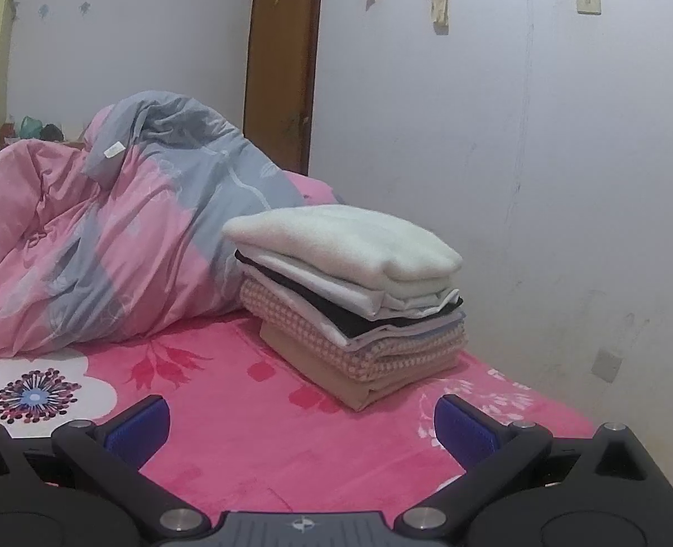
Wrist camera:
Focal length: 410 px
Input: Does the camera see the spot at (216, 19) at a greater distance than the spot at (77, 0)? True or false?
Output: True
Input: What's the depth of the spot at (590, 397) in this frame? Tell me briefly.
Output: Roughly 1.11 m.
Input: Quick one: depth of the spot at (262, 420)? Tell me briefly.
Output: 0.48 m or so.
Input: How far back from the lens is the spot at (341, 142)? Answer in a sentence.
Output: The camera is 1.97 m from the spot at (341, 142).
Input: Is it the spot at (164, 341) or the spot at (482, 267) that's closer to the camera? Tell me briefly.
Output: The spot at (164, 341), it seems.
